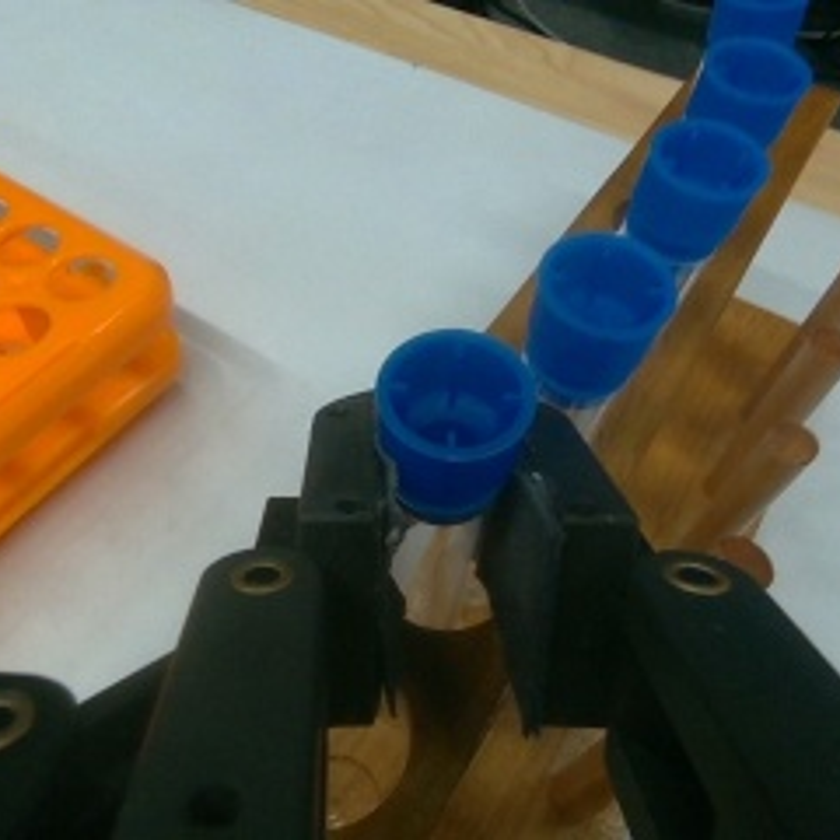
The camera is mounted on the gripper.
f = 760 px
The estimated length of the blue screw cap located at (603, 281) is 17 mm.
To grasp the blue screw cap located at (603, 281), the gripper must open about 12 mm.
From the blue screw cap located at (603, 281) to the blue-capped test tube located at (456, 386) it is 20 mm.
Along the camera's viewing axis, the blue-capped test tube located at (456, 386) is 87 mm out.
